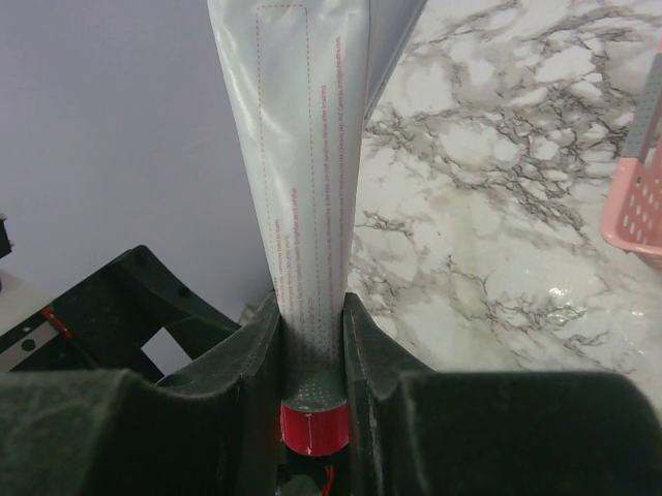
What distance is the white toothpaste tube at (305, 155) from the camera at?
about 4.0 inches
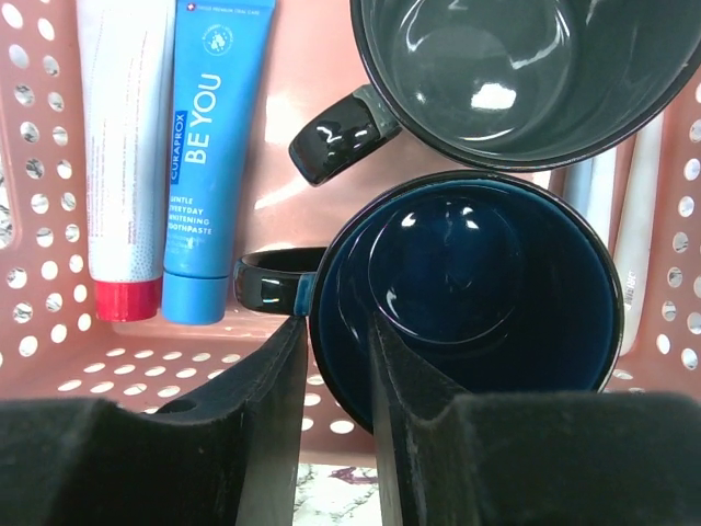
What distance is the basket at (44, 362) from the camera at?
about 7.4 inches
